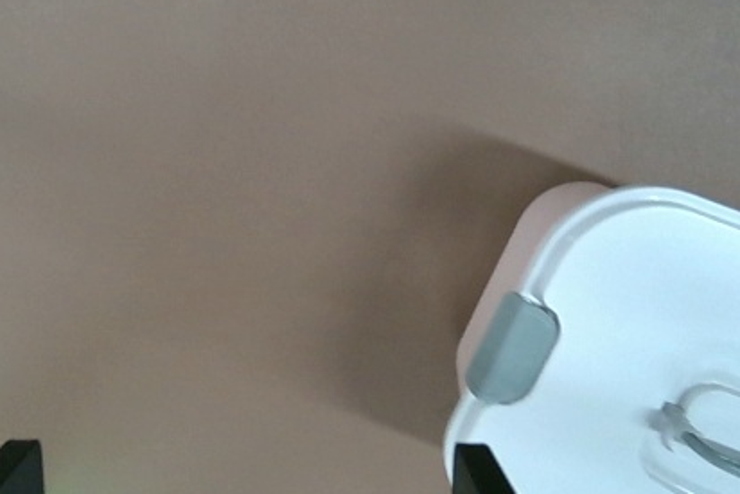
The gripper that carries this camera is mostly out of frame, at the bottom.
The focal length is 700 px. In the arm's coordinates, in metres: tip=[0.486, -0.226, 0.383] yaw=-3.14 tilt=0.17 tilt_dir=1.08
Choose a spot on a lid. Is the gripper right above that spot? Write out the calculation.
Lid: at (663, 392)
Going straight down, the gripper lands at: (318, 178)
Error right in the image ≈ 0.205 m
Error up in the image ≈ -0.097 m
Image right, in the arm's axes = (cos(yaw), sin(yaw)) = (cos(-3.14), sin(-3.14)) = (-1.000, -0.002)
Image up, in the arm's axes = (-sin(yaw), cos(yaw)) = (0.002, -1.000)
Move = error right · image right + error up · image up = 0.205 · (-1.000, -0.002) + (-0.097) · (0.002, -1.000) = (-0.205, 0.097) m
Target = tip + move = (0.486, -0.226) + (-0.205, 0.097) = (0.281, -0.129) m
Length of the move = √((-0.205)² + 0.097²) = 0.227 m
Lined up (within 0.02 m)? 0.227 ≥ 0.02, so no
